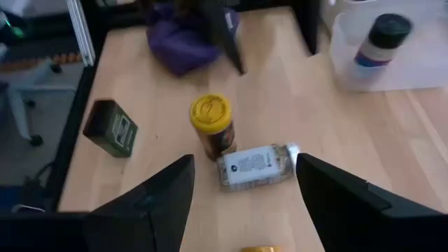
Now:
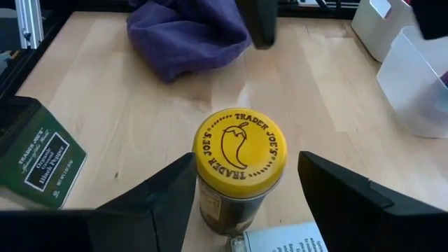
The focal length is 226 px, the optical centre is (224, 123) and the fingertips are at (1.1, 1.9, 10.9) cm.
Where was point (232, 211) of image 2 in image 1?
[213, 141]
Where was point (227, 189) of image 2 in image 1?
[205, 129]
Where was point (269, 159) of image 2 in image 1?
[221, 114]
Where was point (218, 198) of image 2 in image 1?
[206, 136]
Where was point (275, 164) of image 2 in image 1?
[224, 116]
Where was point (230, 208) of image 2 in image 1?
[211, 139]
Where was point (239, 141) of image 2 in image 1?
[208, 109]
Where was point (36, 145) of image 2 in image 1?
[116, 123]
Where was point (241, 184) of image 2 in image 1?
[212, 126]
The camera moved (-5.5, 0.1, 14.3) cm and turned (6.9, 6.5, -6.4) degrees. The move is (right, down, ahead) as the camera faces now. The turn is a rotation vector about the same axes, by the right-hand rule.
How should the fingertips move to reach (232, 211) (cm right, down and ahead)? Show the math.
Same point in image 1: (213, 141)
Lens distortion: small
Corrected for the turn = (213, 141) rotated by (-6.9, -6.5, 6.4) degrees = (183, 166)
Shift in x = 183 − 232 = -49 px
Pixels from centre = 183 − 224 = -41 px
Depth = (focal length × move right − pixels from centre × move ahead) ÷ shift = (226 × (-5.5) − (-41) × 14.3) ÷ (-49) = (-1243 − (-586.3)) ÷ (-49) = -656.7 ÷ (-49) = 13.4 cm
Right of the camera = (x − centre x) × depth ÷ focal length = (232 − 224) × 13.4 ÷ 226 = 0.5 cm
Down from the camera = (y − centre y) × depth ÷ focal length = (211 − 123) × 13.4 ÷ 226 = 5.2 cm
Offset = (right, down, depth) − fingertips = (0.5, 5.2, 13.4) − (1.1, 1.9, 10.9) = (-0.6, 3.3, 2.5) cm
Between the fingers? no
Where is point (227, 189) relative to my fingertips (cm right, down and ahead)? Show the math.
Same point in image 1: (205, 129)
Lens distortion: small
Corrected for the turn = (205, 129) rotated by (-6.9, -6.5, 6.4) degrees = (176, 153)
Shift in x = 176 − 227 = -51 px
Pixels from centre = 176 − 224 = -48 px
Depth = (focal length × move right − pixels from centre × move ahead) ÷ shift = (226 × (-5.5) − (-48) × 14.3) ÷ (-51) = (-1243 − (-686.4)) ÷ (-51) = -556.6 ÷ (-51) = 10.9 cm
Right of the camera = (x − centre x) × depth ÷ focal length = (227 − 224) × 10.9 ÷ 226 = 0.1 cm
Down from the camera = (y − centre y) × depth ÷ focal length = (189 − 123) × 10.9 ÷ 226 = 3.2 cm
Offset = (right, down, depth) − fingertips = (0.1, 3.2, 10.9) − (1.1, 1.9, 10.9) = (-1.0, 1.3, 0.0) cm
Between the fingers? maybe
